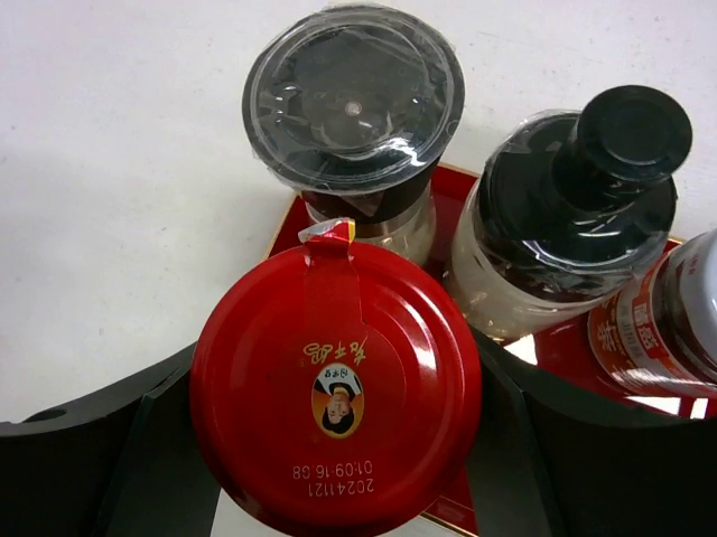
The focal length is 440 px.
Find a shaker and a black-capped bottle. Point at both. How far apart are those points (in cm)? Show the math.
Shaker: pixel (353, 96), depth ≈ 11.9 cm
Black-capped bottle: pixel (583, 213), depth ≈ 12.0 cm
Offset in the image plane ≈ 7.0 cm
Depth offset = 12.0 − 11.9 = 0.1 cm
Straight-line distance = √(offset in the image plane² + depth offset²) = √(7.0² + 0.1²) = 7.0 cm
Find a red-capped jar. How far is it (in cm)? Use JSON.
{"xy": [336, 386], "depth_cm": 8.8}
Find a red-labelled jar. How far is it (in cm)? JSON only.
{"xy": [661, 324], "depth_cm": 15.9}
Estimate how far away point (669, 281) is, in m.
0.16
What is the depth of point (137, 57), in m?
0.30
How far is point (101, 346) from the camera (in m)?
0.25
